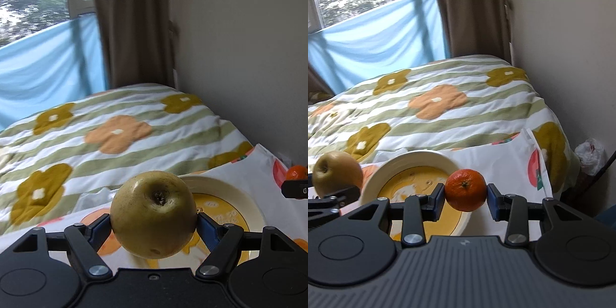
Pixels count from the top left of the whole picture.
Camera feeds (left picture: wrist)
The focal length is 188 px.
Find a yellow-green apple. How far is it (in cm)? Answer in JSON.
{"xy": [153, 213], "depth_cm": 11.4}
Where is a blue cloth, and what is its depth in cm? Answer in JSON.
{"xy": [32, 65], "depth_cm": 97.7}
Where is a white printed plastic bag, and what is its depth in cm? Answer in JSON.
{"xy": [265, 163], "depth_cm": 33.6}
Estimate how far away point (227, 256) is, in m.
0.070
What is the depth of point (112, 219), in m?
0.126
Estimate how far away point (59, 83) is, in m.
1.175
